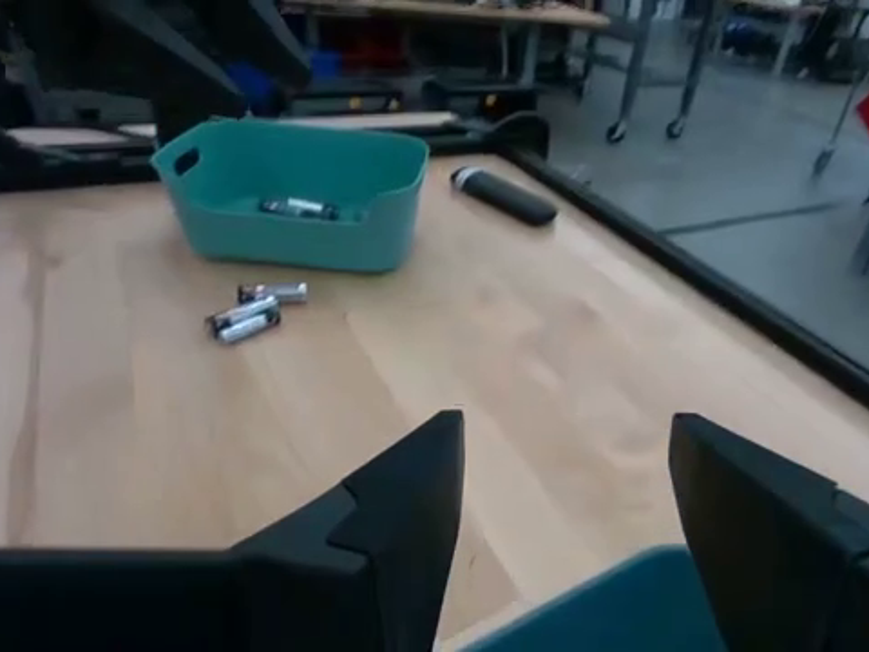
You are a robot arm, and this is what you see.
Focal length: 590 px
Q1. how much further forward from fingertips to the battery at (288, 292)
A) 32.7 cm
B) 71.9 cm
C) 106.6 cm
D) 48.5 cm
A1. A

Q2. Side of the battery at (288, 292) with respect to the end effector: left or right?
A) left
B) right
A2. A

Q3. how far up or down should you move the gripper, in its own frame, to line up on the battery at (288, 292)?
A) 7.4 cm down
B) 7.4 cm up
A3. A

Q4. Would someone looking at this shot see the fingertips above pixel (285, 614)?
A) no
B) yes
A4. B

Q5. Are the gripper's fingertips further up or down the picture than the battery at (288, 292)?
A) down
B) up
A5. A

